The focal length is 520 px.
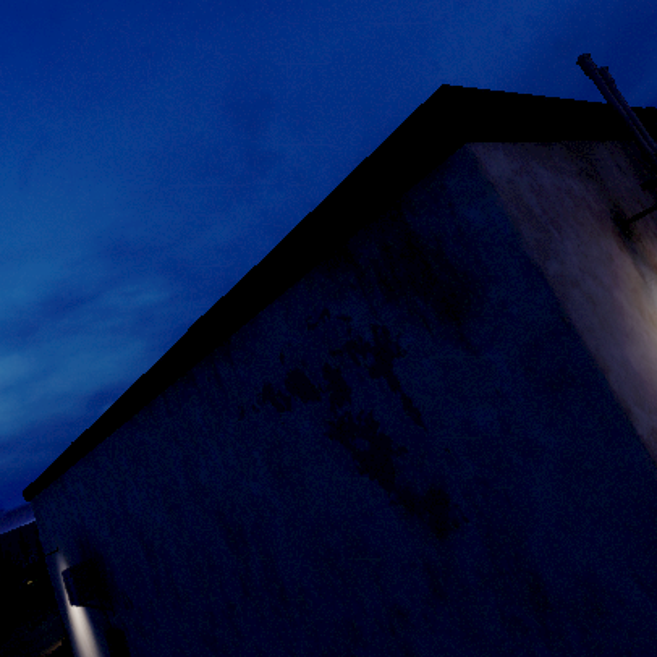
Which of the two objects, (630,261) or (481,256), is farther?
(630,261)

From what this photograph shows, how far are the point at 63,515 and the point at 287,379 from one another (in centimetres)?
841

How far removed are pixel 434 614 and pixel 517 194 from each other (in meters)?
2.47

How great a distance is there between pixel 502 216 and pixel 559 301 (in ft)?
1.45

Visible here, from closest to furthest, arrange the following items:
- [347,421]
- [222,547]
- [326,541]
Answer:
[347,421] → [326,541] → [222,547]

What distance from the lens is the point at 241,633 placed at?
5.39 meters

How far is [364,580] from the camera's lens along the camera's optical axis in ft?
12.2

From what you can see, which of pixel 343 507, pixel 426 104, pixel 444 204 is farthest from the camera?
pixel 343 507

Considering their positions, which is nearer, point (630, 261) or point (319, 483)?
point (630, 261)

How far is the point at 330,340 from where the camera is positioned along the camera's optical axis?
3.37 metres

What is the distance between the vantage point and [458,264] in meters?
2.53

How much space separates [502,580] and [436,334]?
1294mm

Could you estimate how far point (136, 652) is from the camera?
8.31 meters

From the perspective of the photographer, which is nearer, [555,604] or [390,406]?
[555,604]

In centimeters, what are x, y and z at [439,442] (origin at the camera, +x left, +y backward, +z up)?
(-60, -292, -60)

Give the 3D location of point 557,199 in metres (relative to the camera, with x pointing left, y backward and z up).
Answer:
(-1.19, -2.63, 0.67)

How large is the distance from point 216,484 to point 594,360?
3.84 m

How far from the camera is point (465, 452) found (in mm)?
2812

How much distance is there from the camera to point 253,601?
505 centimetres

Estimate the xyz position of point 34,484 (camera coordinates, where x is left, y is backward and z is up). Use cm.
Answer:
(610, -1125, -317)

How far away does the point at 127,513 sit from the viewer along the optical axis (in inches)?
287

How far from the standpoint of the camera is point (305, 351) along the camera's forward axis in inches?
142

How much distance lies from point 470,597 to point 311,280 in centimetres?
200
